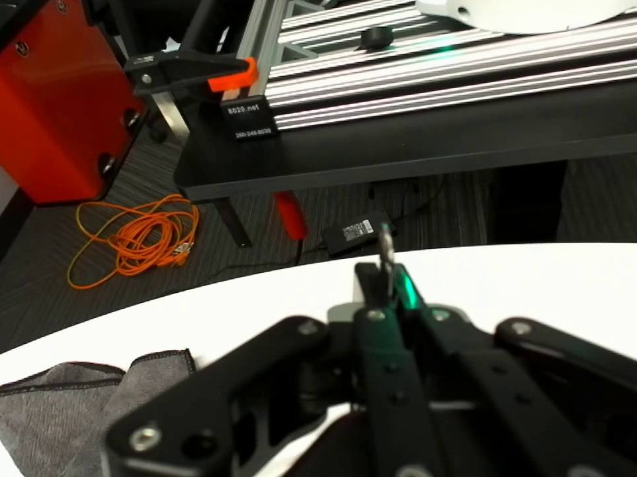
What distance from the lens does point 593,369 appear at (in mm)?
108

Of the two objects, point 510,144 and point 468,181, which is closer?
point 510,144

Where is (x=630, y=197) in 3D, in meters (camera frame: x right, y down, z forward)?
(0.752, -0.100, 1.228)

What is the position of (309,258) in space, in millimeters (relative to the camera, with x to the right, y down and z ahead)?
(-28, 58, 1428)

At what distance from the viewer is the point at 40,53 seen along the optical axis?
1.531m

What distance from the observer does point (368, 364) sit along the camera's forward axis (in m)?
0.100

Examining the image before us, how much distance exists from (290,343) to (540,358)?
57 mm

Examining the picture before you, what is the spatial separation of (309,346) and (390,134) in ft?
0.930

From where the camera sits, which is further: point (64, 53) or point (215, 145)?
point (64, 53)

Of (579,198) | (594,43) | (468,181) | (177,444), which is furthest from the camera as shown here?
(468,181)

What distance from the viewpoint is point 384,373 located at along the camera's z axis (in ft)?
0.319

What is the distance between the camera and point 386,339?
116 millimetres

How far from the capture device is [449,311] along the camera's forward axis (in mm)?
133

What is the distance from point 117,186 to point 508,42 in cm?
172.3

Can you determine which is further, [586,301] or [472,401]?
[586,301]

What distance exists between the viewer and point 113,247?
158.2cm

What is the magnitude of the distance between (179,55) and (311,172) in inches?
5.76

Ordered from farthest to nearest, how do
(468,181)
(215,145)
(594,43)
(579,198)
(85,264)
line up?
(85,264) → (468,181) → (579,198) → (215,145) → (594,43)

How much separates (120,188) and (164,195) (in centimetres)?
22.2

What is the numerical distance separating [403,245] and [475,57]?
1049 millimetres

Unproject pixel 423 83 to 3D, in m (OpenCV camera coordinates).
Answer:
(0.076, -0.114, 0.363)

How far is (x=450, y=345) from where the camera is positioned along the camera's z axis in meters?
0.114

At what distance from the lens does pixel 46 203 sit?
183.0 cm
